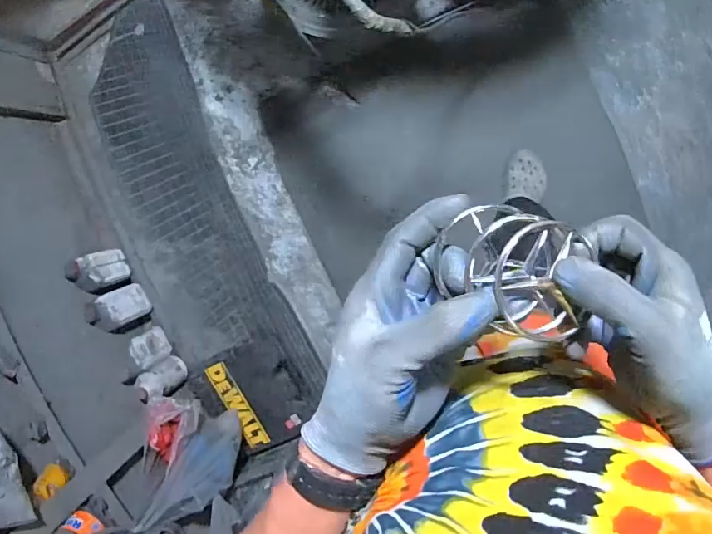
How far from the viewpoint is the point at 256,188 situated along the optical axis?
1252mm

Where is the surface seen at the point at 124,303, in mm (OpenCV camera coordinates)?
(-580, 92, 1177)

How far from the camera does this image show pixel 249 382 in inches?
50.24

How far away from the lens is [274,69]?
46.84 inches

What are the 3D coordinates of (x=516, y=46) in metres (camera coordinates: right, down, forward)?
(0.373, -0.525, 1.089)

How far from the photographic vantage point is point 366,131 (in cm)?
117.2

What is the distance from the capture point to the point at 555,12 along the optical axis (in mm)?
1057

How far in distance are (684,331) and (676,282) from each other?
33 mm

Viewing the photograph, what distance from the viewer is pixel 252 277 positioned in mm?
1273

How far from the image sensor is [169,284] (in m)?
1.308

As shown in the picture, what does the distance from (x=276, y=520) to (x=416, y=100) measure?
1.019 meters

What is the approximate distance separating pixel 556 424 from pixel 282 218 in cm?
103.6

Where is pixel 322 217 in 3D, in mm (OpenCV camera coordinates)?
(-80, -119, 1223)

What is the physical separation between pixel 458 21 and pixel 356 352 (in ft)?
3.435

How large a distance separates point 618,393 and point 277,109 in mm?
1086

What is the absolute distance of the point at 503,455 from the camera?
277 mm

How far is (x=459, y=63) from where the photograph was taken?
1.120 metres

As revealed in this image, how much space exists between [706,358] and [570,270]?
9.9 cm
